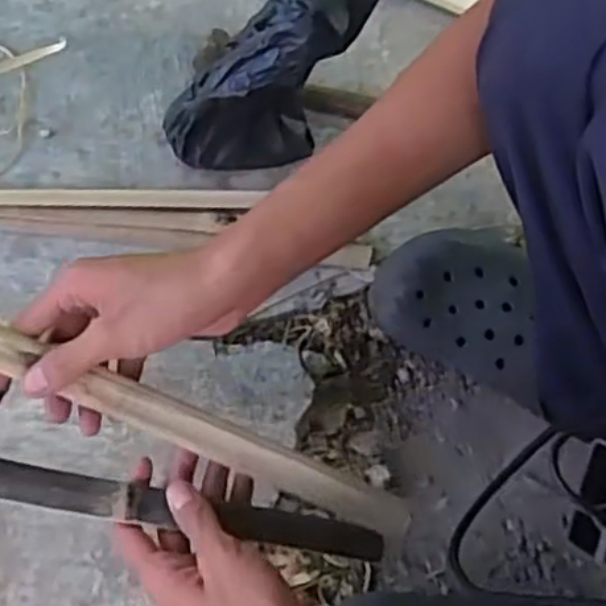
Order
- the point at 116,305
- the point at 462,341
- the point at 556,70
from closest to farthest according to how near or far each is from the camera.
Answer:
the point at 556,70
the point at 116,305
the point at 462,341

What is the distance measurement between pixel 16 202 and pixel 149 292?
0.350m

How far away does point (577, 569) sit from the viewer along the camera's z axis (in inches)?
28.51

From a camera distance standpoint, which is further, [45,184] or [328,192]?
[45,184]

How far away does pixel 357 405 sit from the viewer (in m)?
0.754

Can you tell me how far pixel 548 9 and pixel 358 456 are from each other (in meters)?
0.480

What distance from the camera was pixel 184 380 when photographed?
681 millimetres

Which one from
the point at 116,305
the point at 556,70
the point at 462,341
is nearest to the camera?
the point at 556,70

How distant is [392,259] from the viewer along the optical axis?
0.745 m

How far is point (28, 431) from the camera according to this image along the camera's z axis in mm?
652

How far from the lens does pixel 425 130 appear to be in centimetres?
48.2

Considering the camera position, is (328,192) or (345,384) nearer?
(328,192)

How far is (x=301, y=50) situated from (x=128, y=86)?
0.865 ft

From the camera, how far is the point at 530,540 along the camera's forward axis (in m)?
0.732

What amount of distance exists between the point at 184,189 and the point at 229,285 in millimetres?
326

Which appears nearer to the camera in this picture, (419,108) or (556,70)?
(556,70)

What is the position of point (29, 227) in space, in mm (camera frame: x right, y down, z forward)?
(-258, -70, 764)

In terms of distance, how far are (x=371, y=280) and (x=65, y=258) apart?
0.925ft

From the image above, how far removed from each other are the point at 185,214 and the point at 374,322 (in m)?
0.197

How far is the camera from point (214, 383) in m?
0.687

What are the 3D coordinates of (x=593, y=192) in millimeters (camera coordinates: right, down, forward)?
(122, -48, 368)

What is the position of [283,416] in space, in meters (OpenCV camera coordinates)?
(-0.017, 0.091, 0.694)

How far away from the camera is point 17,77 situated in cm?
82.7
